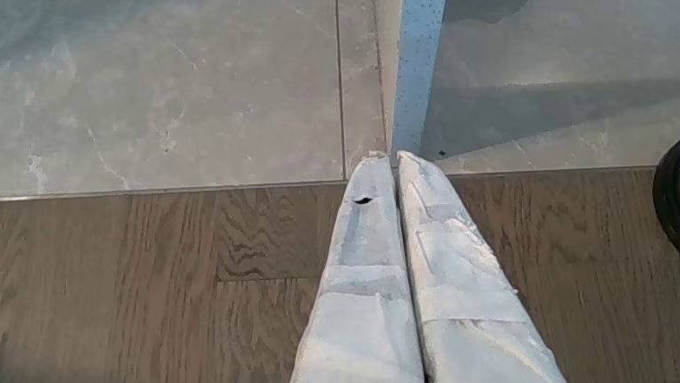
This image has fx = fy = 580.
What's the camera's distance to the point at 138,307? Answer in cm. 72.0 cm
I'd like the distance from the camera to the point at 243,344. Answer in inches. 27.4 in
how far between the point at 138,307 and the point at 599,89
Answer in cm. 71.4 cm
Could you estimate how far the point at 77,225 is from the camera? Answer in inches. 30.5 in
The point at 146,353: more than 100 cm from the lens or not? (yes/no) no
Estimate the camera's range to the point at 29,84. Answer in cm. 89.0 cm
